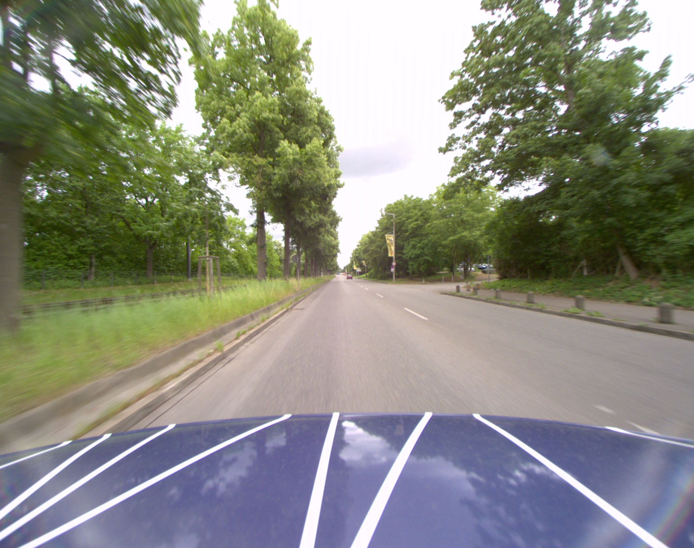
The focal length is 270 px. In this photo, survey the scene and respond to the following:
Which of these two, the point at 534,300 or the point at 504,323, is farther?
the point at 534,300

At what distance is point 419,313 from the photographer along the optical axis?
38.0ft

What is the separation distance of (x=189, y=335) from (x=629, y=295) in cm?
1660

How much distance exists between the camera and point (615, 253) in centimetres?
1435

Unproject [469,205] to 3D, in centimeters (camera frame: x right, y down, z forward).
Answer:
(1693, -942, 3873)

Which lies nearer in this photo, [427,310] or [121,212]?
[427,310]

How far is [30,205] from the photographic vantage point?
16161 millimetres

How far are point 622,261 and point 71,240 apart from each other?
33.0m

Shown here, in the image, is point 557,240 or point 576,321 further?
point 557,240

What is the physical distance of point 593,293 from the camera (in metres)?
13.9

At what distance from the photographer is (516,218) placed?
17.5m

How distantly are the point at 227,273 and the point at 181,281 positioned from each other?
15461 millimetres

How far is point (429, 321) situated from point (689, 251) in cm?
1082

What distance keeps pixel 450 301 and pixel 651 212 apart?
366 inches

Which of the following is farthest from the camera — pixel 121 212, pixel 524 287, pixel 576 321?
pixel 121 212

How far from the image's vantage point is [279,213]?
73.3ft

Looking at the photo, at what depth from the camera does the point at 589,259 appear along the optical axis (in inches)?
620

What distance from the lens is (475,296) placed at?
1743 cm

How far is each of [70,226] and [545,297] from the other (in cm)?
3062

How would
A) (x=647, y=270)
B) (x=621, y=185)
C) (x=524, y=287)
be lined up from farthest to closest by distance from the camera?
1. (x=524, y=287)
2. (x=647, y=270)
3. (x=621, y=185)

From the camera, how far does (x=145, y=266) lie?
2592 centimetres

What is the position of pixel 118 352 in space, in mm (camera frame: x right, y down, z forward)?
(-3684, 1271, 4252)

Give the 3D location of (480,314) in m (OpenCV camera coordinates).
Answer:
(5.37, 1.65, 11.28)
